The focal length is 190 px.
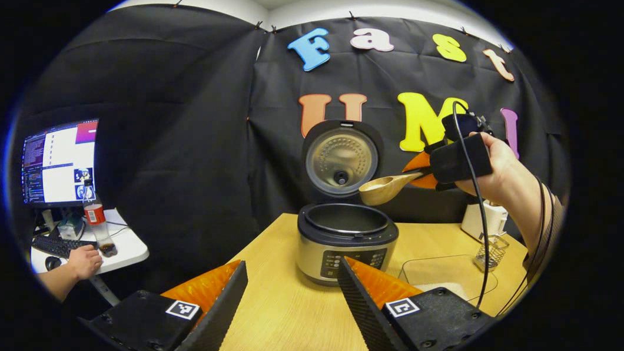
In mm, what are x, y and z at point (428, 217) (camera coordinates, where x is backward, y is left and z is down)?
(-706, -534, 206)

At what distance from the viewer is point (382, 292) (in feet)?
0.278

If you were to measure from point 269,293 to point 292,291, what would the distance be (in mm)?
45

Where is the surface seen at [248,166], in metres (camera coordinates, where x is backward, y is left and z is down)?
(-0.911, 0.324, -0.055)

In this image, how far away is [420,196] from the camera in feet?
2.289

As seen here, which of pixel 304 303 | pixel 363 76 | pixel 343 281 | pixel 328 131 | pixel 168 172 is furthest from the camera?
pixel 363 76

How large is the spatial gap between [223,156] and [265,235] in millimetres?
478

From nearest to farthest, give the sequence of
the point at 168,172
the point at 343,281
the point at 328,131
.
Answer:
the point at 343,281 → the point at 328,131 → the point at 168,172

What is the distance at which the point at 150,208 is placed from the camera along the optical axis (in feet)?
1.788

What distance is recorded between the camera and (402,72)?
659 millimetres

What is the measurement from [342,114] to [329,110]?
0.063 m

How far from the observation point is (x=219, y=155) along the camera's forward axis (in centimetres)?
79.0

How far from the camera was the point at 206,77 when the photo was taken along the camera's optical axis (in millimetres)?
673

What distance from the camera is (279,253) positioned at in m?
0.466

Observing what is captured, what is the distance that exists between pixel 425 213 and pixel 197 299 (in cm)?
86.5

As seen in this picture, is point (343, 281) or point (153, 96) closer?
point (343, 281)

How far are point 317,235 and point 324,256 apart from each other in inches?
1.82

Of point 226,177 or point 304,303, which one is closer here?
point 304,303

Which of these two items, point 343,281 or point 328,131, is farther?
point 328,131

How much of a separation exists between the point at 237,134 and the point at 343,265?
881 mm

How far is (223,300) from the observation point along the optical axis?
0.073 m

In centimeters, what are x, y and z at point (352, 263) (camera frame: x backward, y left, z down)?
(-13.0, -3.3, 7.8)

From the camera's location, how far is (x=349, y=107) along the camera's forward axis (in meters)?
0.778
